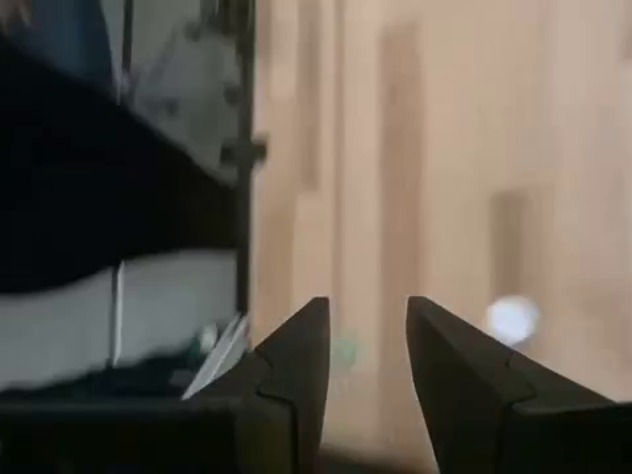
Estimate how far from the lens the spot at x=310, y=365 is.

~7.2 centimetres

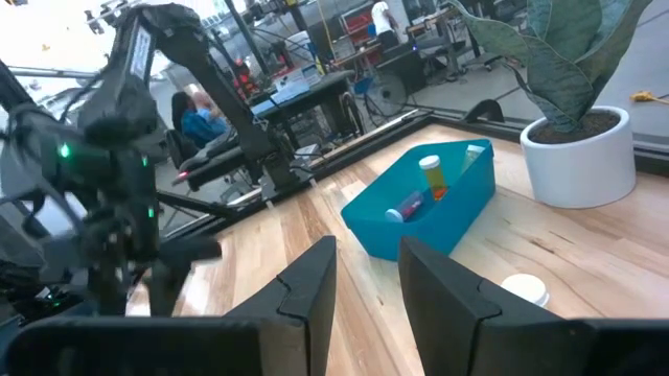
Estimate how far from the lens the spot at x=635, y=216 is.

~30.8 centimetres

